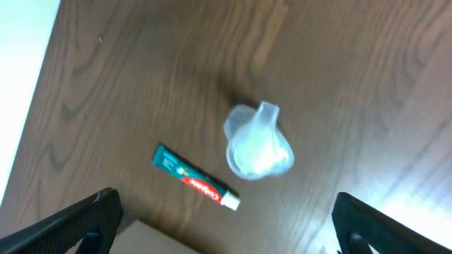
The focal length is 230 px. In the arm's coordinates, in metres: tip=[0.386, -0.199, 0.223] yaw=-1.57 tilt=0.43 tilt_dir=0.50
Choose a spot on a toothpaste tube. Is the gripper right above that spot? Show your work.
Toothpaste tube: at (195, 178)
Spot straight below the gripper: (260, 141)
Offset right in the picture ≈ -0.090 m
Offset up in the picture ≈ -0.054 m
Picture right, in the arm's axes = (cos(yaw), sin(yaw)) = (cos(-1.57), sin(-1.57)) = (0.001, -1.000)
Picture up, in the arm's axes = (-sin(yaw), cos(yaw)) = (1.000, 0.001)
Move = offset right × picture right + offset up × picture up = -0.090 × (0.001, -1.000) + (-0.054) × (1.000, 0.001) = (-0.054, 0.090) m
New position = tip + move = (0.386, -0.199) + (-0.054, 0.090) = (0.332, -0.109) m
Length of the move = √((-0.054)² + 0.090²) = 0.105 m
Lined up (within 0.02 m)? 0.105 ≥ 0.02, so no
